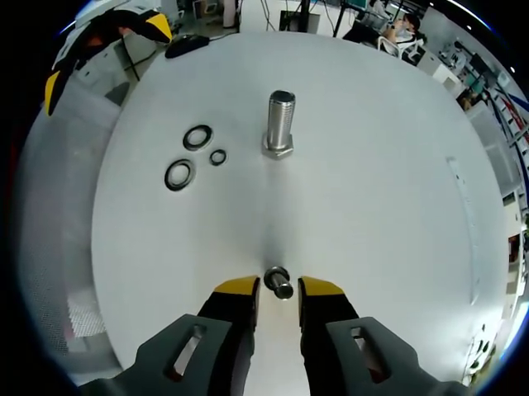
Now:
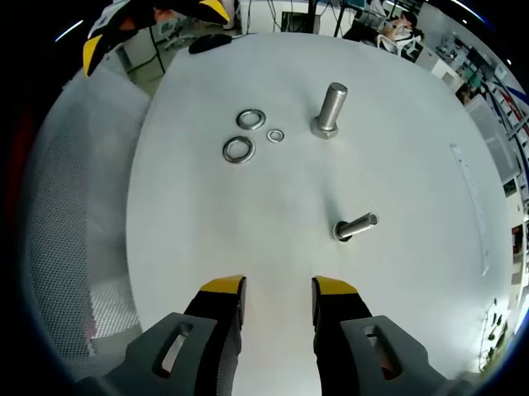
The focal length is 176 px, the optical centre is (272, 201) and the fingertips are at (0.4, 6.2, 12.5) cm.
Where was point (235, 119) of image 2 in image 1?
[182, 138]
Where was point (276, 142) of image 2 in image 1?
[217, 165]
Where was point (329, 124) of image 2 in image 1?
[280, 142]
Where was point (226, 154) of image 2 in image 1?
[167, 180]
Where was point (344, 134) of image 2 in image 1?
[303, 151]
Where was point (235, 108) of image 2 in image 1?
[187, 124]
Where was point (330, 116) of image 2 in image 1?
[279, 133]
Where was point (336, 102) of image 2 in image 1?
[283, 116]
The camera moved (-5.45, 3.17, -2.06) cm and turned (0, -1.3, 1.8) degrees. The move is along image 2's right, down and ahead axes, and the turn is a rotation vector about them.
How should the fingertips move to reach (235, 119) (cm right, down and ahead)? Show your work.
Match in image 1: (182, 138)
Lens distortion: too large to triangulate
Estimated depth ≈ 19.7 cm
Right of the camera ≈ -4.6 cm
Down from the camera ≈ -10.2 cm
From the fingertips = (right, down, depth) - fingertips = (-4.6, -10.2, 19.7) - (0.4, 6.2, 12.5) = (-5.0, -16.4, 7.2) cm
Would the fingertips close on that exact spot? no
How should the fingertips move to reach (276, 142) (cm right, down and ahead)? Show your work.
Match in image 1: (217, 165)
Lens distortion: small
Corrected for the turn = (217, 165) rotated by (0, 1.3, -1.8) degrees = (220, 167)
Shift in x = 220 - 276 = -56 px
Pixels from centre = 220 - 272 = -52 px
Depth = (focal length × move right - pixels from centre × move ahead) / shift = (176 × (-5.45) - (-52) × (-2.06)) / (-56) = (-959.2 - 107.12) / (-56) = -1066.32 / (-56) = 19.0 cm
Right of the camera ≈ 0.4 cm
Down from the camera ≈ -6.8 cm
From the fingertips = (right, down, depth) - fingertips = (0.4, -6.8, 19.0) - (0.4, 6.2, 12.5) = (0.0, -13.0, 6.5) cm
Would the fingertips close on that exact spot? no
